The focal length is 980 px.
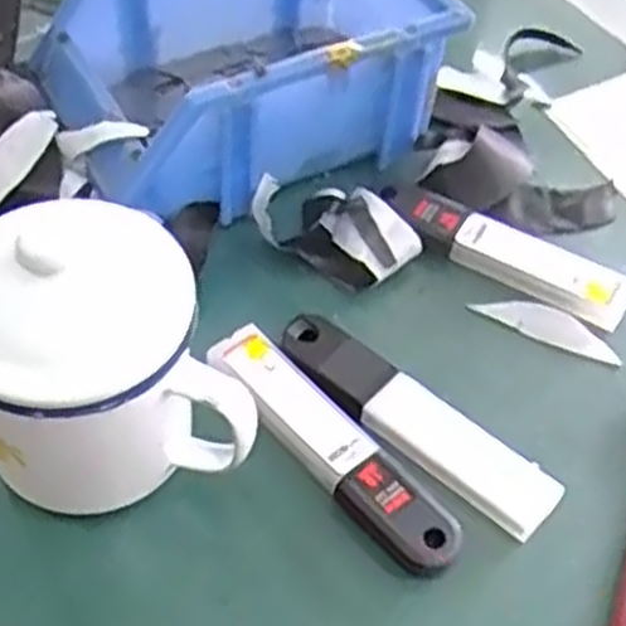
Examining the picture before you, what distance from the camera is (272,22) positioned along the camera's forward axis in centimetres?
55.2

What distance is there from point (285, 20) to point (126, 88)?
0.101 metres

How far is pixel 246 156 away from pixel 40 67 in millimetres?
123

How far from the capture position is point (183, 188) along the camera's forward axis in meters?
0.443

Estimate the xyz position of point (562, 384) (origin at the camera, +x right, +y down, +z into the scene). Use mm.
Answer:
(106, 31, 420)

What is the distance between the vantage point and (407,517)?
0.360 metres

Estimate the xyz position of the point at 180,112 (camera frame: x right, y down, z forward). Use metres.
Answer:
(-0.054, -0.082, 0.403)

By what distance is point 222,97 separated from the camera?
406 millimetres

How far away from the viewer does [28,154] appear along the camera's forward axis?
43.9cm

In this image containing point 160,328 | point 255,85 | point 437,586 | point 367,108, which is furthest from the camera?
point 367,108

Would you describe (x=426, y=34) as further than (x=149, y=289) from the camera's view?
Yes

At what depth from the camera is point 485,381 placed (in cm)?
41.8

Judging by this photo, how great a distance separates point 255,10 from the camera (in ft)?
1.775

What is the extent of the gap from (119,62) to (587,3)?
284 millimetres

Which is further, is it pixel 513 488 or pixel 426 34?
pixel 426 34

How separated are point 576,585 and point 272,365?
0.471ft

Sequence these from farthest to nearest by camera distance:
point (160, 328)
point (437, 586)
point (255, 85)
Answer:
1. point (255, 85)
2. point (437, 586)
3. point (160, 328)

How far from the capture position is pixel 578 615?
1.154 feet

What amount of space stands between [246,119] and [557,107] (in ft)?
0.671

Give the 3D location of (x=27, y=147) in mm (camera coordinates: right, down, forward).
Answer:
(-128, -74, 438)

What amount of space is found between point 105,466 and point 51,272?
0.245 ft

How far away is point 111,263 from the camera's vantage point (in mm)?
313

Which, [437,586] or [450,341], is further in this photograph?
[450,341]
